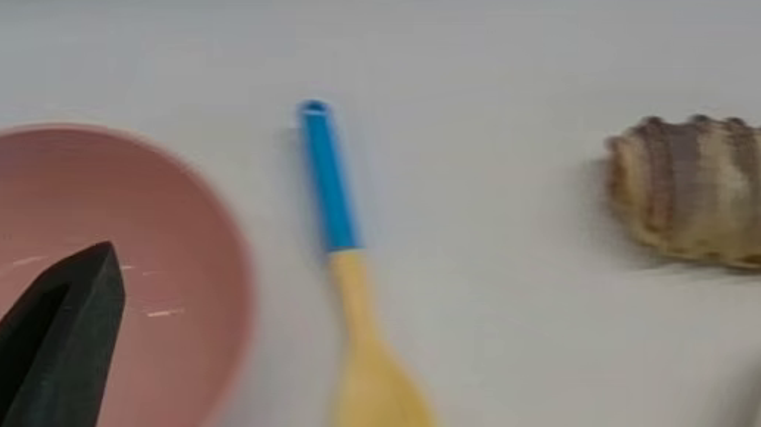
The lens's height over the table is 38.5 cm.
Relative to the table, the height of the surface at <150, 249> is 2.6 cm.
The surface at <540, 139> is 0.0 cm above the table.
